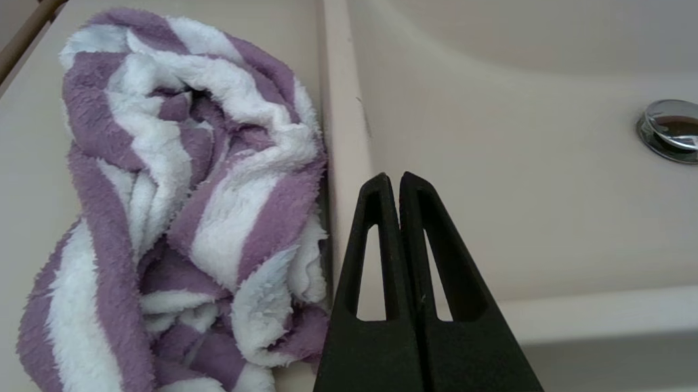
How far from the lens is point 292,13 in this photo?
39.1 centimetres

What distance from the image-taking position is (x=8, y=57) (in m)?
0.334

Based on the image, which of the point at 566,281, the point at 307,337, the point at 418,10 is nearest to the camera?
the point at 307,337

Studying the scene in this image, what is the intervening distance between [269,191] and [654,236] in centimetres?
28.6

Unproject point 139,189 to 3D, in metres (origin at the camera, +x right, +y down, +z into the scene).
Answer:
(-0.087, -0.002, 0.183)

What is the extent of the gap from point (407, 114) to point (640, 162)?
0.197m

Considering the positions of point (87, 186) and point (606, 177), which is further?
point (606, 177)

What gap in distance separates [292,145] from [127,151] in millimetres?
72

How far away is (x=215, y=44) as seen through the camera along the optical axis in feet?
0.858

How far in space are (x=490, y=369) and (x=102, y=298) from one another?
13.5 cm

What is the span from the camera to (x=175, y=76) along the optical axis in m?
0.244

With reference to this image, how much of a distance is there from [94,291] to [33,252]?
83 mm

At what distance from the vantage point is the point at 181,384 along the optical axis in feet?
0.500

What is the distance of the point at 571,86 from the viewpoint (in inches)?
16.64

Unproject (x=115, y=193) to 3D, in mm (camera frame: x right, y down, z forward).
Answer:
(-94, -1, 179)

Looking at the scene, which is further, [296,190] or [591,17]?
[591,17]

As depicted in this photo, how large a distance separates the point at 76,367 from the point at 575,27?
0.448 m

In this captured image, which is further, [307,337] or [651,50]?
[651,50]

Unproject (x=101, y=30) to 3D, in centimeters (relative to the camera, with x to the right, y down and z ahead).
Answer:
(-13.7, -9.2, 24.7)

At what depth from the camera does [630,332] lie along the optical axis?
0.445 ft

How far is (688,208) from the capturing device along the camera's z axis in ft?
1.060

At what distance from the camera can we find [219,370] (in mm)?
165

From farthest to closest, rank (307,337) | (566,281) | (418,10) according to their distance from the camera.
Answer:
1. (418,10)
2. (566,281)
3. (307,337)
